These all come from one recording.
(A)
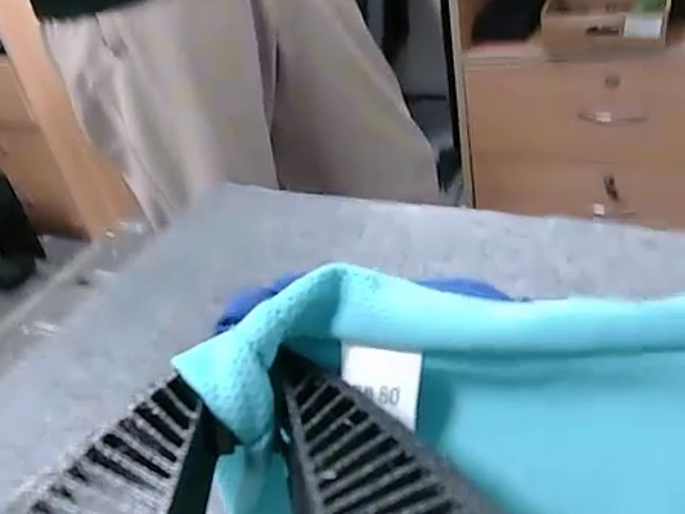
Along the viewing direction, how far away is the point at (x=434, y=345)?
5.7in
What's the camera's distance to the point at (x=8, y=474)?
18.7in
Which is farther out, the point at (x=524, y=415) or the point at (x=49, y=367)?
the point at (x=49, y=367)
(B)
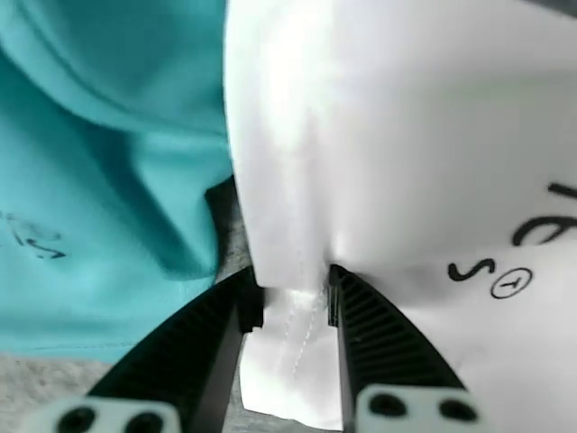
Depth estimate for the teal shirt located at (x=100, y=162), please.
3.9in
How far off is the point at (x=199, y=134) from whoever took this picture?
3.8in
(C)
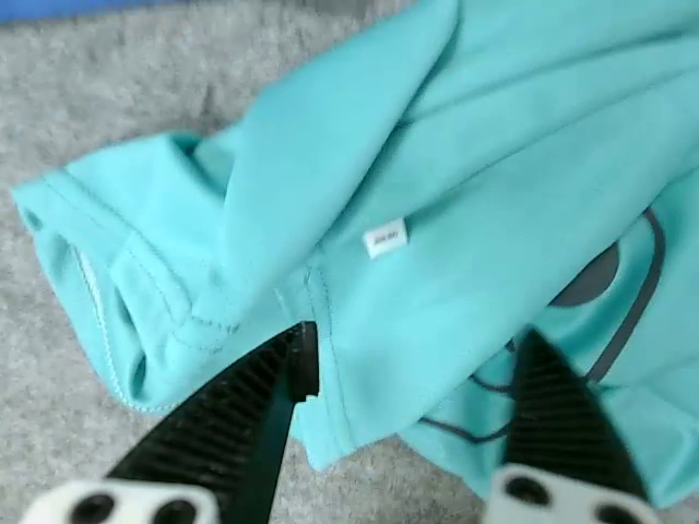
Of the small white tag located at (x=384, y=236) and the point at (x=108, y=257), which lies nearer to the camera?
the small white tag located at (x=384, y=236)
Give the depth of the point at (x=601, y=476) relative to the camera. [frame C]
3.1in
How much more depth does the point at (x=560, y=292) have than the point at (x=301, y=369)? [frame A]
15.3in
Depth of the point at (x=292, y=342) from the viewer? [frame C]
4.8in
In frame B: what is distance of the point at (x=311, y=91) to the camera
3.6in
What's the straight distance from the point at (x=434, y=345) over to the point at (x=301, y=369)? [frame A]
1.4in
